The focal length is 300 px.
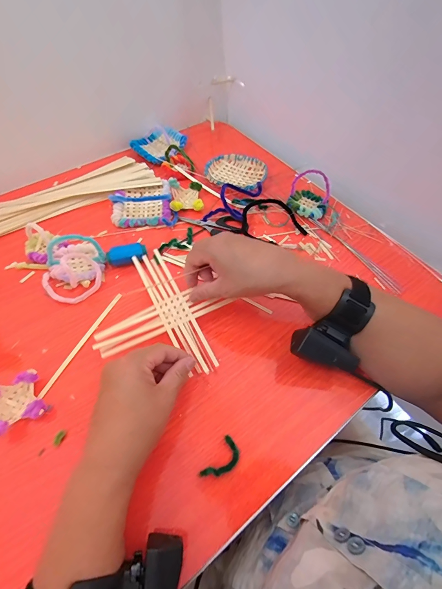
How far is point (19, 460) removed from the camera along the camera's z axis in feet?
0.976

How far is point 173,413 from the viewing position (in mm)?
324

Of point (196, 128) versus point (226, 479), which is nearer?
point (226, 479)

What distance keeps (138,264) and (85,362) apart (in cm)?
13.4

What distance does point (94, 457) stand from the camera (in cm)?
22.5

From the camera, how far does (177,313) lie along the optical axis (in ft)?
1.184

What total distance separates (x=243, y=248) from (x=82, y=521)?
0.266 m

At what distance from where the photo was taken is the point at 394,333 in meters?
0.301

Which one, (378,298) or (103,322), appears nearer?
(378,298)

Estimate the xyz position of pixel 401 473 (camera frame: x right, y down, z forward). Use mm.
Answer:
(139, 137, 228)

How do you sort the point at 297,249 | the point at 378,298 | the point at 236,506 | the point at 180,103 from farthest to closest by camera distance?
the point at 180,103, the point at 297,249, the point at 378,298, the point at 236,506

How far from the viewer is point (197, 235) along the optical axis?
471 millimetres

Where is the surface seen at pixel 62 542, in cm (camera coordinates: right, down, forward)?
(-10.9, 17.0, 20.4)

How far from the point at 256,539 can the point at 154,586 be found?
120 mm

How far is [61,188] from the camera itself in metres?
0.515

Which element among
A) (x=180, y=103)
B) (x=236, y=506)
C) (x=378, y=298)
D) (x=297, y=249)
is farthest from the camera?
(x=180, y=103)

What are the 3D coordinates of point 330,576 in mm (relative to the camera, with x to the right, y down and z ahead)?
(67, 172, 181)

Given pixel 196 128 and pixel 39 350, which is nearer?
pixel 39 350

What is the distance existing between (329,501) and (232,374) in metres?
0.149

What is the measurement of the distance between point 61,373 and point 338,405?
1.053 ft

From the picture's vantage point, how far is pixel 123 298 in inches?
15.88

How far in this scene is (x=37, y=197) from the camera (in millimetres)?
499

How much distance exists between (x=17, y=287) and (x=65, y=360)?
138 millimetres
